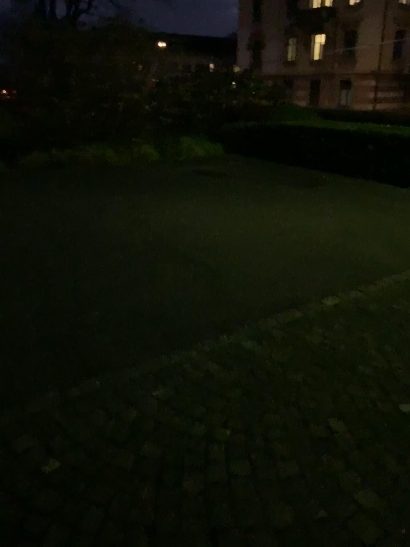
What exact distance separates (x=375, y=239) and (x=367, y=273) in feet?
3.26

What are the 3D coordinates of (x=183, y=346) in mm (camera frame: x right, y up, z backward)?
(-118, -452, -2635)

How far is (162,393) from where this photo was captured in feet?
7.29

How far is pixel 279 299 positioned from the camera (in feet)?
10.6

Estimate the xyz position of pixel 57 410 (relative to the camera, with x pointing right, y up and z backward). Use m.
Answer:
(-0.66, -0.65, -2.08)

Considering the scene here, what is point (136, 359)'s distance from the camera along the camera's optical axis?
249 cm

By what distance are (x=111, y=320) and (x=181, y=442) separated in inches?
45.8

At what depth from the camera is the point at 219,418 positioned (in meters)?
2.04

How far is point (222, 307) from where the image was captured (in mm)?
3102

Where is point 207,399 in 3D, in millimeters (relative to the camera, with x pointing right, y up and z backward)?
(14, -629, -2182)

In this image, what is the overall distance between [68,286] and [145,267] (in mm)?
668

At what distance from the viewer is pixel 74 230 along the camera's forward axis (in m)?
4.68

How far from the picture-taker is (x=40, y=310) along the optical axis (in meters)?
3.00

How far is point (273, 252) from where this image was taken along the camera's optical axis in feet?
13.6

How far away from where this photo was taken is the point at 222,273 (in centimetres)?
366
